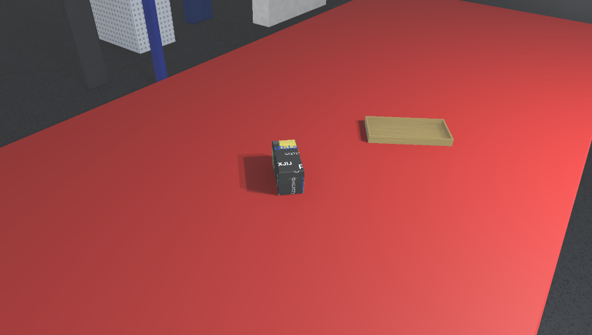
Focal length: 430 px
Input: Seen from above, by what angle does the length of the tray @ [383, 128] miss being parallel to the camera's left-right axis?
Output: 2°
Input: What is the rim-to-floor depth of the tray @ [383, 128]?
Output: 8 millimeters
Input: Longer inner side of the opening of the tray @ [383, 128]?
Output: 103 millimeters
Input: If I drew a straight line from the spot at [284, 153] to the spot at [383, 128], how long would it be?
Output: 172 millimeters
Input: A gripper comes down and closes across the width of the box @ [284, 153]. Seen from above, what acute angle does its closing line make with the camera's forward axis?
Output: 81°
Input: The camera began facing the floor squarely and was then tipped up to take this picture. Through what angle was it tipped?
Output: 54°
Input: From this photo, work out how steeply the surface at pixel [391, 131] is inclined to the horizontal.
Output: 0°
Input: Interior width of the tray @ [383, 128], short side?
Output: 49 millimeters
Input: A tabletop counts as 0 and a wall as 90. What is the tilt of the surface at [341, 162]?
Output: 0°
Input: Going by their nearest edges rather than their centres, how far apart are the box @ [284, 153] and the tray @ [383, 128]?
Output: 105 millimeters
